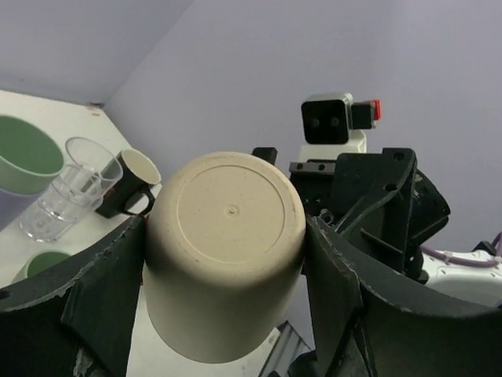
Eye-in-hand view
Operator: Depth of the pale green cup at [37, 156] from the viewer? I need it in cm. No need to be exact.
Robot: 42 cm
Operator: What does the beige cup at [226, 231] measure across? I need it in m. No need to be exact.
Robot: 0.05 m
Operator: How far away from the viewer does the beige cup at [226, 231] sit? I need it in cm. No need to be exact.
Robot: 13 cm
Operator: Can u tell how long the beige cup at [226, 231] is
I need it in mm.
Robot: 88 mm
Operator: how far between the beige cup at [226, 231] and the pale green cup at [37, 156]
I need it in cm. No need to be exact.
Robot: 37 cm
